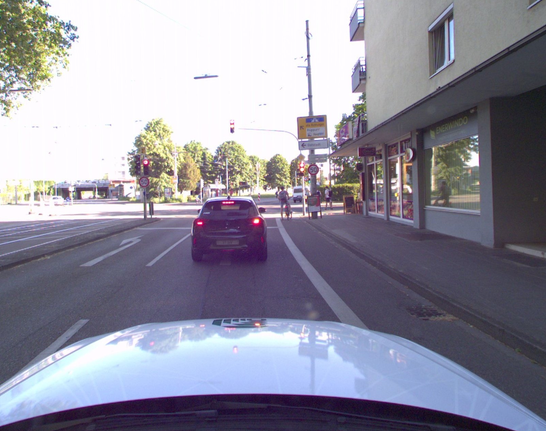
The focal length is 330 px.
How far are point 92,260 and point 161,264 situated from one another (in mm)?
1769

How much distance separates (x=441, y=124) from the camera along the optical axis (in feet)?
32.2

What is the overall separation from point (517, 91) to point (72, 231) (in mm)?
15106

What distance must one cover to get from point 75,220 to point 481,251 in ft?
67.8

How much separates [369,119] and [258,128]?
7263mm

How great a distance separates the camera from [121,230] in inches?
493

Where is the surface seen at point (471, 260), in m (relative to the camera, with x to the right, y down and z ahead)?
(3.54, 0.78, 6.55)

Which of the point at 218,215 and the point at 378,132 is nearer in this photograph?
the point at 218,215

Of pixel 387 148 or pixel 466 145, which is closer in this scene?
pixel 466 145

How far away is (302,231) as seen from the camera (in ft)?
41.9

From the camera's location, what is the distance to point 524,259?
6569mm

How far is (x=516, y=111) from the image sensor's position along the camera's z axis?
7504 mm

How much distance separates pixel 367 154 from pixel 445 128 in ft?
15.4

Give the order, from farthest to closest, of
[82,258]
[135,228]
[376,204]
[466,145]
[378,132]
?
[376,204], [135,228], [378,132], [466,145], [82,258]

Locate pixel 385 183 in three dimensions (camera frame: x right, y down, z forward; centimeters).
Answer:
(454, -137, 1430)

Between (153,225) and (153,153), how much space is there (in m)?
48.8

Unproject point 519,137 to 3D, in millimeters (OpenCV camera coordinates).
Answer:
(5135, -1648, 7550)

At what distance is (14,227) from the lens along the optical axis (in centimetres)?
1575

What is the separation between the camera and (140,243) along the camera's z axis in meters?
9.87

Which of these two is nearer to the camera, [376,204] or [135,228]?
[135,228]

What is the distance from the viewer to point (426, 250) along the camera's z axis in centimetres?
757

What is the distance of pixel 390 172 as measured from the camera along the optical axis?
14149 mm

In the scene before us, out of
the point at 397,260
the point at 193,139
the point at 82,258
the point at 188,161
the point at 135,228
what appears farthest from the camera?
the point at 193,139
